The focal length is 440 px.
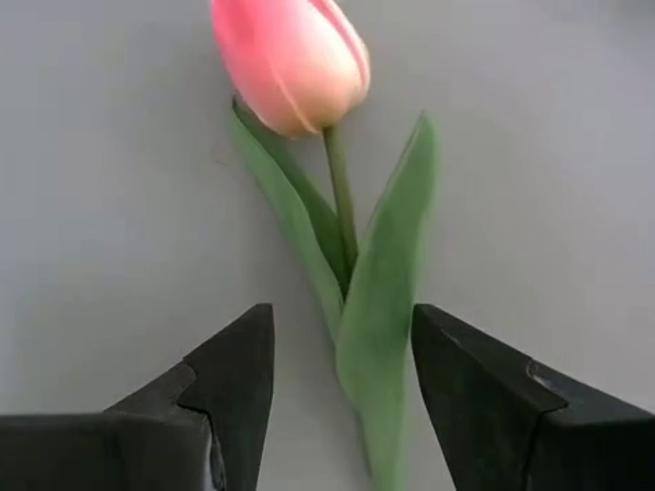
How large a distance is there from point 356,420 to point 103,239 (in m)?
0.090

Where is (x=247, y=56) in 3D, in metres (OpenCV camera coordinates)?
(-0.018, -0.044, 0.101)

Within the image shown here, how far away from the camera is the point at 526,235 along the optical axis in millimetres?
151

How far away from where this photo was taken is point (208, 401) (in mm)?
61

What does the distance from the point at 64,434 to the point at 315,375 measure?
10.2 cm

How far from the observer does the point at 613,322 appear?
15.9 cm

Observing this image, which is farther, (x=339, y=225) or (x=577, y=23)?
(x=577, y=23)

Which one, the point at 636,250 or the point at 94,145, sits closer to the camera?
the point at 94,145

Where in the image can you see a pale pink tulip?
(292, 62)

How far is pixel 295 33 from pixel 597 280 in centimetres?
13.1

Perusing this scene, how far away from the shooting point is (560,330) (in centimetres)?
15.4

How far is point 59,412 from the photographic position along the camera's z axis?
0.114m

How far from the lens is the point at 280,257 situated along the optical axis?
5.07 inches

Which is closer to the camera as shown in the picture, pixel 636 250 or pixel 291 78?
pixel 291 78

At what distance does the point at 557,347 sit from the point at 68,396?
152mm

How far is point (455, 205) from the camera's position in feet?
0.471

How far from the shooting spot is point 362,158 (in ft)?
0.445

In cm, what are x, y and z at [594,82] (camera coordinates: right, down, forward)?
(9.3, -5.7, 15.9)
